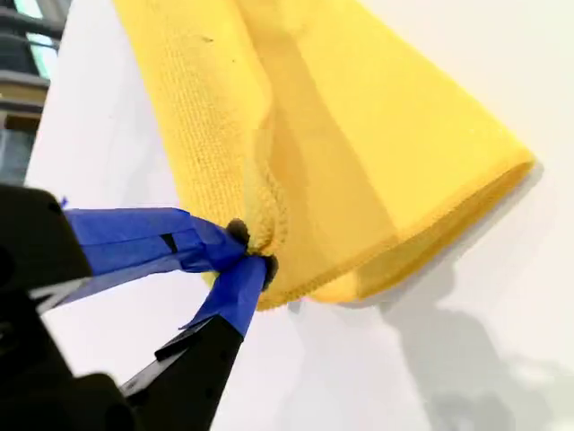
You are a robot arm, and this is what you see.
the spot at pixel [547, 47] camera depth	15.8 cm
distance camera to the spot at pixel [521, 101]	16.4 cm
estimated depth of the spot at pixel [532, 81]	16.2 cm
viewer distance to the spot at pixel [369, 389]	20.4 cm
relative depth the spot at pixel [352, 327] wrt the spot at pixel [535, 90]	5.0 cm
